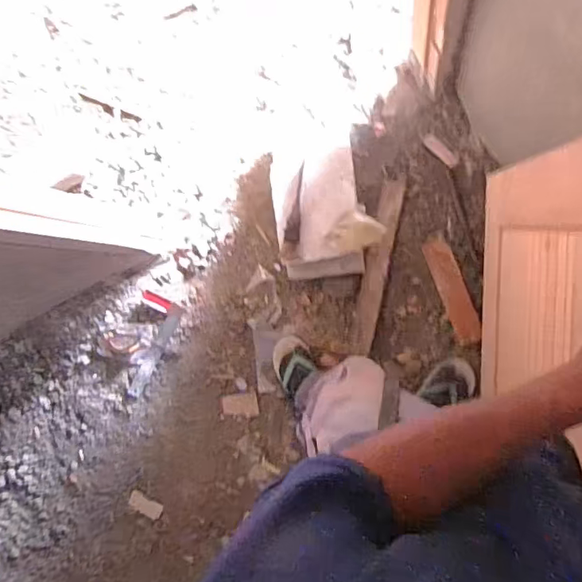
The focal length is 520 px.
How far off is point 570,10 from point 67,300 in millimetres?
1323

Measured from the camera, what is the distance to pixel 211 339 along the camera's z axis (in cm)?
148.6

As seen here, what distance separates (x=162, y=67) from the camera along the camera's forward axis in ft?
4.901

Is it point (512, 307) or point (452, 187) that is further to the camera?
point (452, 187)

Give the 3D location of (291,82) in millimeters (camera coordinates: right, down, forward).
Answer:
(1, -577, 1427)

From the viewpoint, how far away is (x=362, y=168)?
137.7 centimetres

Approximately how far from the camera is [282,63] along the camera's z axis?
1.434 meters

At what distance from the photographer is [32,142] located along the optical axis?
1.533m

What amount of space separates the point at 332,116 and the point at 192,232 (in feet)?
1.647

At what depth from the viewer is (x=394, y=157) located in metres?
1.342

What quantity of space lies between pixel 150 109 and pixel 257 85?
313mm

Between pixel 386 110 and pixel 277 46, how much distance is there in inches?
14.60

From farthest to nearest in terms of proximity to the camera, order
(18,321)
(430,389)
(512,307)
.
1. (18,321)
2. (430,389)
3. (512,307)

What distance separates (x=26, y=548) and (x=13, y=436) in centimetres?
34.3

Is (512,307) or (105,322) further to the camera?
(105,322)

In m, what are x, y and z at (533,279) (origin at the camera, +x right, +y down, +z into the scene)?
(0.429, -0.020, 0.915)

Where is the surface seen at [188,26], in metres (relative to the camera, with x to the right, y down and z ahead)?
(-0.297, -0.761, 1.486)

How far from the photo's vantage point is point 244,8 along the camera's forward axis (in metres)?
1.485

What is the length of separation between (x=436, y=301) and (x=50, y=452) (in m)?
1.217

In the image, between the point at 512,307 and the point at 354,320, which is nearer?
the point at 512,307

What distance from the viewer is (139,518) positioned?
152.7cm

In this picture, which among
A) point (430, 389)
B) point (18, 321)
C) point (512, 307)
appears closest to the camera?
point (512, 307)

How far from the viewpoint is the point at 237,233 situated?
4.778 feet
